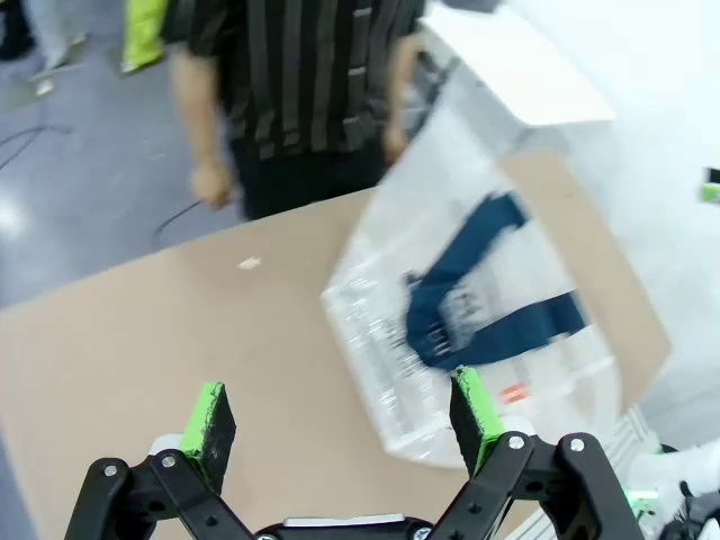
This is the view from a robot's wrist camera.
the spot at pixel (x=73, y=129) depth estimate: 1.63 m
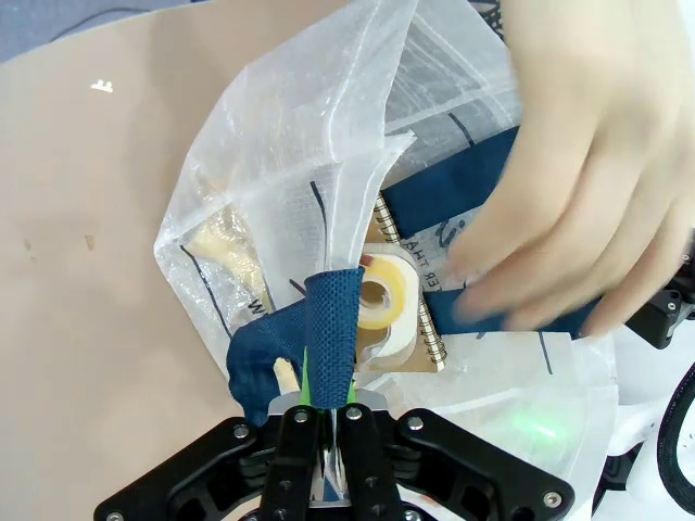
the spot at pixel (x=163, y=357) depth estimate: 0.31 m
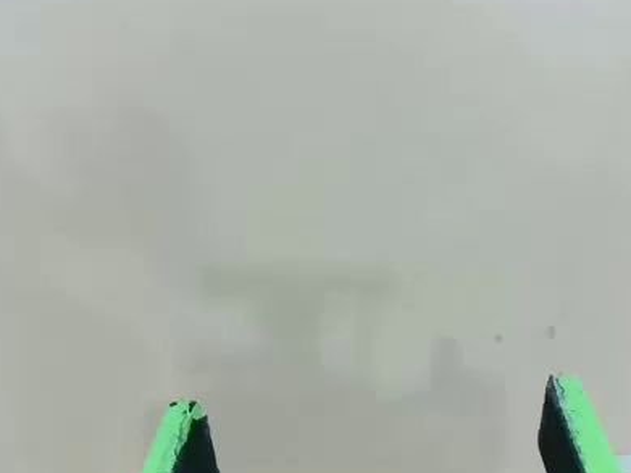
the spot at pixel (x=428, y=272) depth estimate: 0.26 m
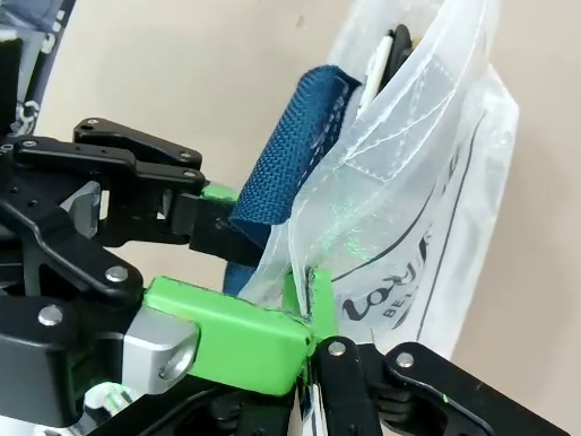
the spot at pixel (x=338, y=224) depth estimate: 0.14 m
